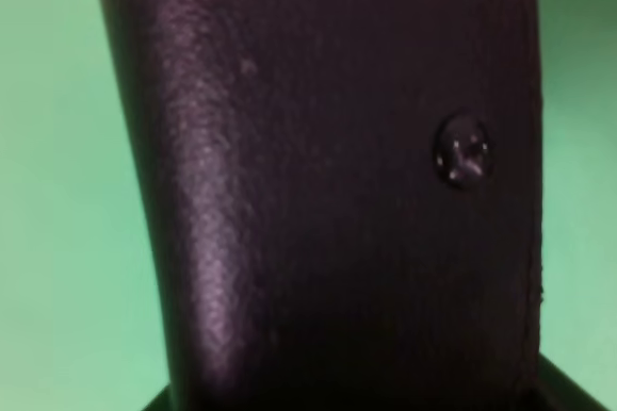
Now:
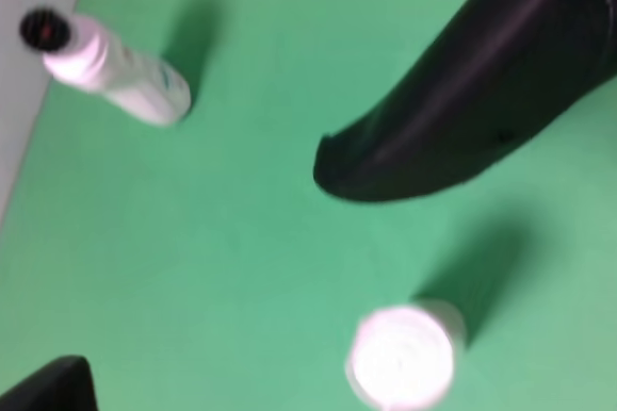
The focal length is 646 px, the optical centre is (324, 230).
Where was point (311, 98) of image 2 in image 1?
out of view
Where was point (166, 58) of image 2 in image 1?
out of view
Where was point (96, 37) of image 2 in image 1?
out of view
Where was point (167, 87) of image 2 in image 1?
out of view
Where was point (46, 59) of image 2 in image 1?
out of view
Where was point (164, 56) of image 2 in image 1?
out of view
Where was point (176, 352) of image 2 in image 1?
out of view
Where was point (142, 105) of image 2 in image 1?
out of view
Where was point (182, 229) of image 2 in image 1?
out of view
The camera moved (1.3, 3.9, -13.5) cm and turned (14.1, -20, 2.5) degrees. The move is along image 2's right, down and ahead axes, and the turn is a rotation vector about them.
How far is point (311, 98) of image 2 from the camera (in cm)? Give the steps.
Same point in image 1: out of view, so can't triangulate
Depth by eye ≈ 46.1 cm
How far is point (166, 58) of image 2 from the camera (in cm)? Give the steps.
Same point in image 1: out of view, so can't triangulate
Depth by eye ≈ 49.6 cm
